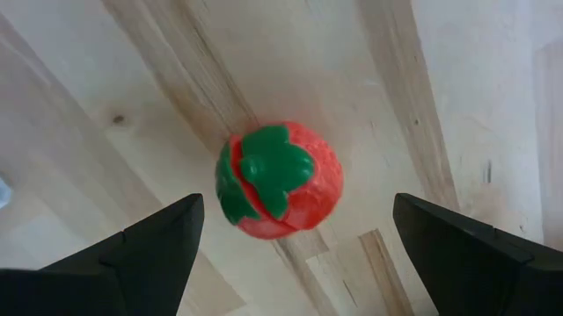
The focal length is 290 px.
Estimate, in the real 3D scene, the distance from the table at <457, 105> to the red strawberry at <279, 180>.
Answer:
About 9.2 cm
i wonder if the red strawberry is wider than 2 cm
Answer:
Yes
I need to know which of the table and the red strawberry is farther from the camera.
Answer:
The table
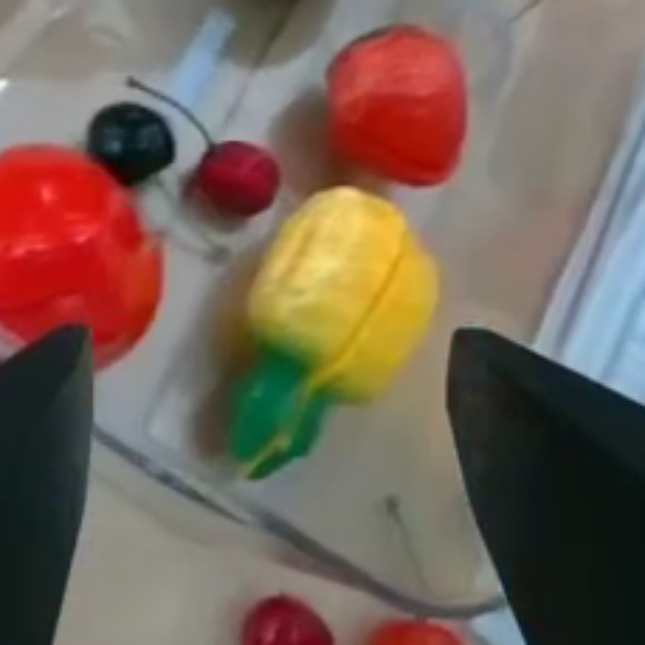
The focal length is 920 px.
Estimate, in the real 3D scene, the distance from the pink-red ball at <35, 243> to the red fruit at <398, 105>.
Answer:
About 12.2 cm
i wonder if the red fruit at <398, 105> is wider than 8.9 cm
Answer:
No
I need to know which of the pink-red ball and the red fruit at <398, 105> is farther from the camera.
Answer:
The red fruit
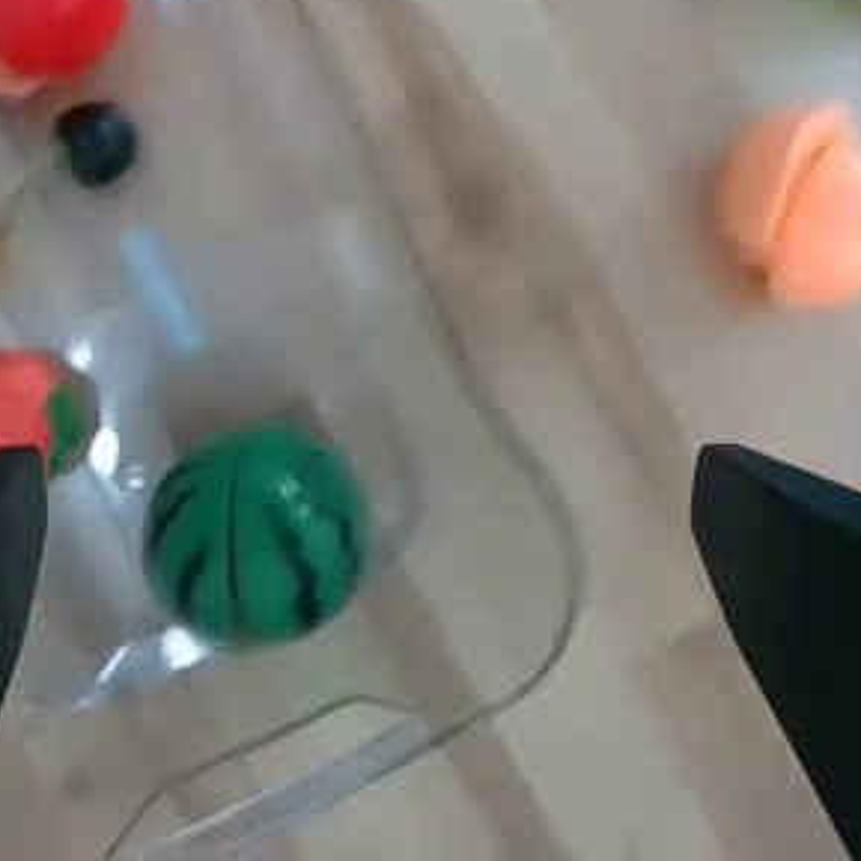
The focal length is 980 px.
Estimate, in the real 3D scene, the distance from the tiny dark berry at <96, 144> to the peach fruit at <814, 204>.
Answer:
About 21.1 cm
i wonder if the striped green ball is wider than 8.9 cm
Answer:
No
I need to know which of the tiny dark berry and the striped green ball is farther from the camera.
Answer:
The tiny dark berry
